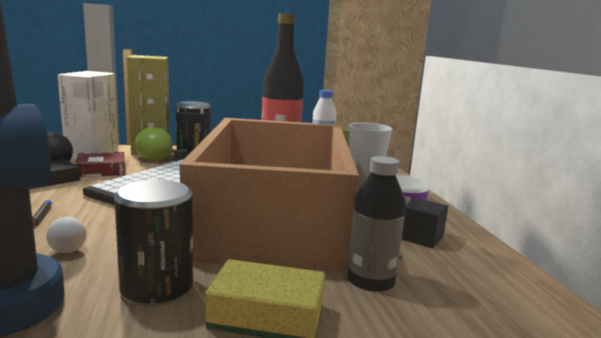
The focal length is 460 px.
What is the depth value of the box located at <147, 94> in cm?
around 95.2 cm

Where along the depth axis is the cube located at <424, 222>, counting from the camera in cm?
around 61.9 cm

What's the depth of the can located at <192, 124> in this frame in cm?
around 97.1 cm

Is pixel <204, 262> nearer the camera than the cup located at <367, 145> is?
yes

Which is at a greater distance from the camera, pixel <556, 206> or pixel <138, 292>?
pixel <556, 206>

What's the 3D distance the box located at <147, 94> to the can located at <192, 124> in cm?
around 10.8 cm

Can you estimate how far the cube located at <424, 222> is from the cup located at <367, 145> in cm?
around 23.3 cm

